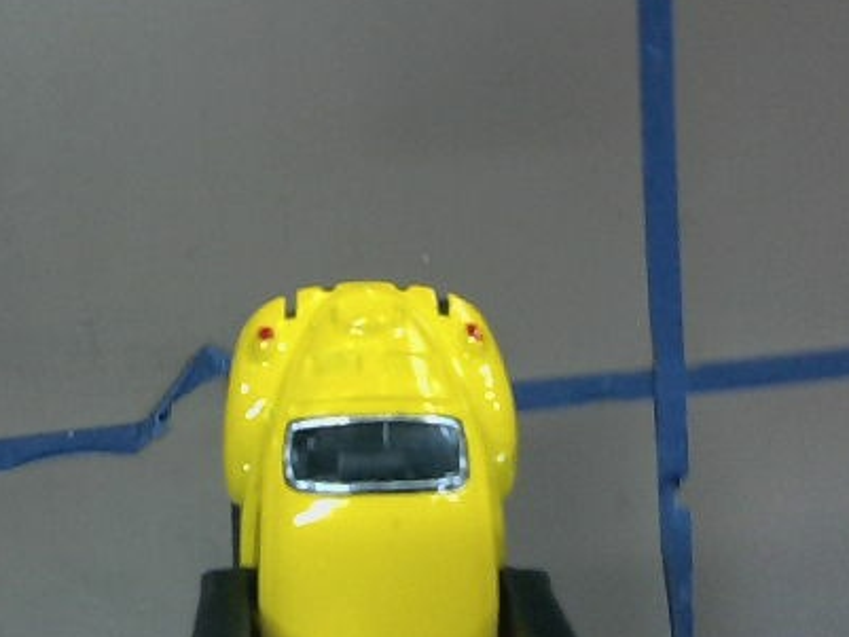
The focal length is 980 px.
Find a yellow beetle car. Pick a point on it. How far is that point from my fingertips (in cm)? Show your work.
Where the fingertips would meet: at (375, 636), depth: about 16.0 cm
Yellow beetle car: at (369, 403), depth: about 15.3 cm
Ahead = object depth - fingertip depth = 15.3 - 16.0 = -0.7 cm
Right of the fingertips: about -0.1 cm
Down from the fingertips: about -3.9 cm
Straight-line distance = sqrt(ahead^2 + right^2 + down^2) = sqrt((-0.7)^2 + (-0.1)^2 + (-3.9)^2) = 4.0 cm
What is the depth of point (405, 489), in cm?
14.8
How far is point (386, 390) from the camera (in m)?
0.155
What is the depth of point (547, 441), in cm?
29.7
